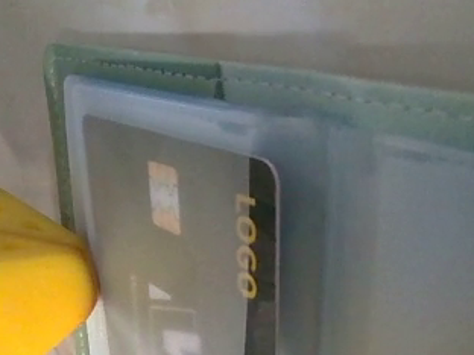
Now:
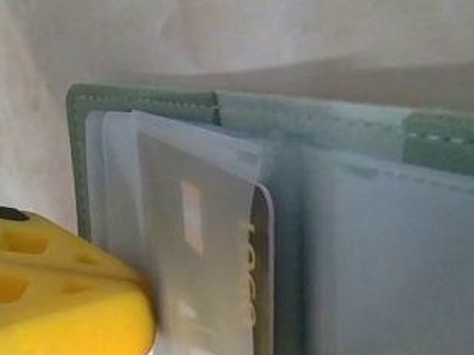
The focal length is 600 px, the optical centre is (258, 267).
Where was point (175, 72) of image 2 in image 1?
[163, 50]
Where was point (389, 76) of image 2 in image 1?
[432, 60]
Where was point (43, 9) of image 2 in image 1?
out of view
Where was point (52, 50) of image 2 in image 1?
out of view
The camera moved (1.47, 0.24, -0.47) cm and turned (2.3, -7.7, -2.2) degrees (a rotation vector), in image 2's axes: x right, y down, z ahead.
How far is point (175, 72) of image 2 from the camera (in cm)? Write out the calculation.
Match in image 1: (163, 50)
Lens distortion: small
With the camera's turn undone = (163, 50) rotated by (-2.3, 7.7, 2.2) degrees = (253, 77)
Disparity in x = 253 - 175 = 78 px
Pixels from centre = 253 - 258 = -5 px
Depth = (focal length * move right - pixels from centre * move ahead) / disparity = (600 * 1.47 - (-5) * (-0.47)) / 78 = (882 - 2.35) / 78 = 879.65 / 78 = 11.3 cm
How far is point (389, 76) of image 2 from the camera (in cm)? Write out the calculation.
Match in image 1: (432, 60)
Lens distortion: small
With the camera's turn undone = (432, 60) rotated by (-2.3, 7.7, 2.2) degrees = (528, 86)
Disparity in x = 528 - 389 = 139 px
Pixels from centre = 528 - 258 = 270 px
Depth = (focal length * move right - pixels from centre * move ahead) / disparity = (600 * 1.47 - 270 * (-0.47)) / 139 = (882 - (-126.9)) / 139 = 1008.9 / 139 = 7.3 cm
